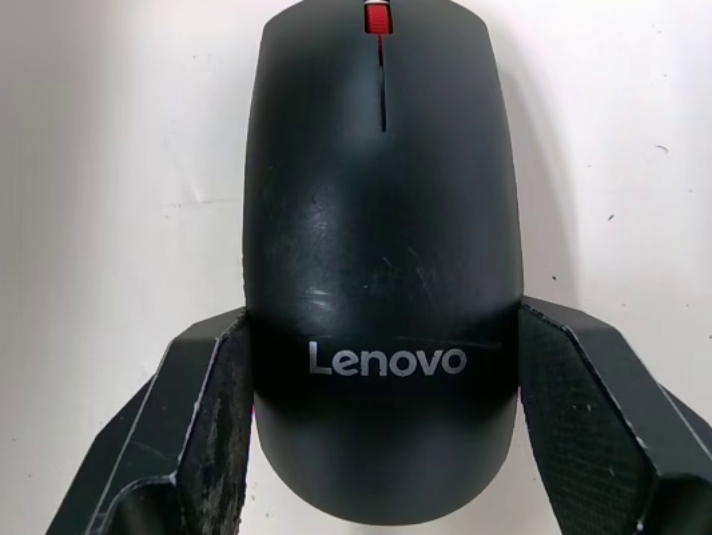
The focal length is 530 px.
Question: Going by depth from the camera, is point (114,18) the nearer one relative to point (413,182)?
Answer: no

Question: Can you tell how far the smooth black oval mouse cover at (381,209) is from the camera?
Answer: ~3.5 inches

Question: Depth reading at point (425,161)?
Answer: ~3.7 inches

